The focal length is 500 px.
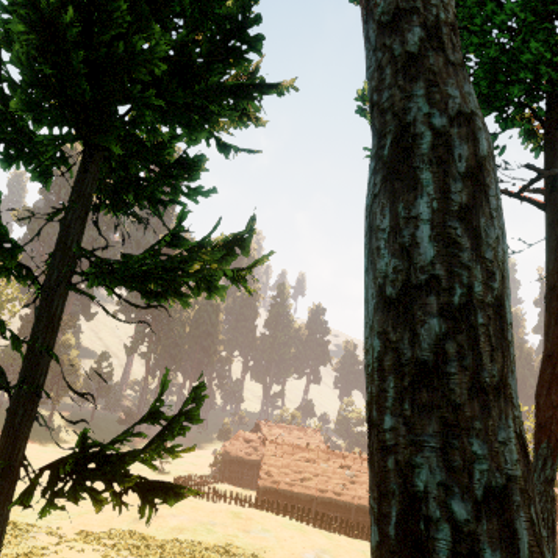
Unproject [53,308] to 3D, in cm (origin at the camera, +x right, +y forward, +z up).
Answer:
(-564, 1191, -72)

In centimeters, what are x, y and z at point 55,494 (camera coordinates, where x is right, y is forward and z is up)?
(-436, 948, -414)

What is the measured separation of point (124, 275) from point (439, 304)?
35.9 feet

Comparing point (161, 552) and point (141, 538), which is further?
point (141, 538)

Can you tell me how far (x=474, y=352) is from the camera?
3.10 m

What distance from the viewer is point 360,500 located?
55.4 m

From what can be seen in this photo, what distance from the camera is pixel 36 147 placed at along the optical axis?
1297 cm

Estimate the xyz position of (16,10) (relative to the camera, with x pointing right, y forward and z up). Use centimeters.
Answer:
(-666, 1150, 683)

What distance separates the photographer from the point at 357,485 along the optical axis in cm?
5693

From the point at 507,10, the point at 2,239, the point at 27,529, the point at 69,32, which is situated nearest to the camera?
the point at 69,32

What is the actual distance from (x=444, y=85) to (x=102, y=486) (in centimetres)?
5253

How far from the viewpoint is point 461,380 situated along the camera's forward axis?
3.02 meters

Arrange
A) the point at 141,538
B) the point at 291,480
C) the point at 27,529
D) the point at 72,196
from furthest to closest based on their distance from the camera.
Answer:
the point at 291,480 → the point at 141,538 → the point at 27,529 → the point at 72,196

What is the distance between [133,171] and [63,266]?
3828 millimetres

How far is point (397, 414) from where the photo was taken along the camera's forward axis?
3.09m

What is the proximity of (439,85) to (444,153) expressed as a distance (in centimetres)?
65

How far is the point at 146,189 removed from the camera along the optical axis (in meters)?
14.1

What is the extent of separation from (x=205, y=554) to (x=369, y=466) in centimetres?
3444

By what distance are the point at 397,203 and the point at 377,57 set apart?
5.28 feet

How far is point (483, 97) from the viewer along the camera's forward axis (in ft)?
40.6

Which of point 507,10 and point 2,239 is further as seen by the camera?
point 2,239

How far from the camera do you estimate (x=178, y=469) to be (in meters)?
67.5

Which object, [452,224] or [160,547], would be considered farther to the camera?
[160,547]
